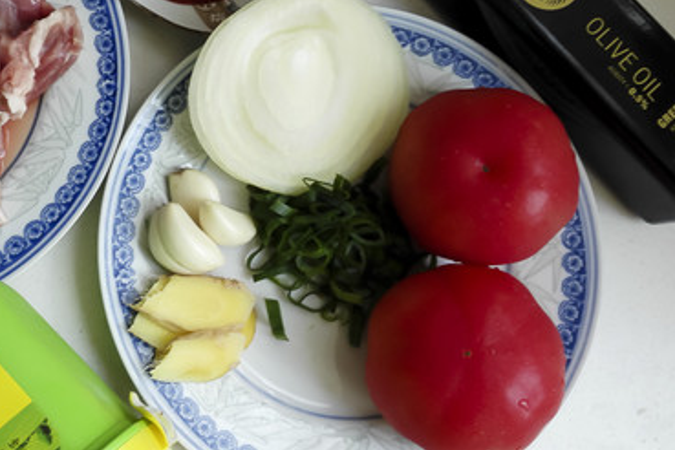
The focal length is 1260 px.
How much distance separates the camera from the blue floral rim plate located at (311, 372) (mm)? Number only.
515
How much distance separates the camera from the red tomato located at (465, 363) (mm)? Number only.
461
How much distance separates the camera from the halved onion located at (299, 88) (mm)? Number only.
506
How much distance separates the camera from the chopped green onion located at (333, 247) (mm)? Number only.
504
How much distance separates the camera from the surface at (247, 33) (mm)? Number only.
502
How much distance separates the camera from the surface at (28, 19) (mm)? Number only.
527
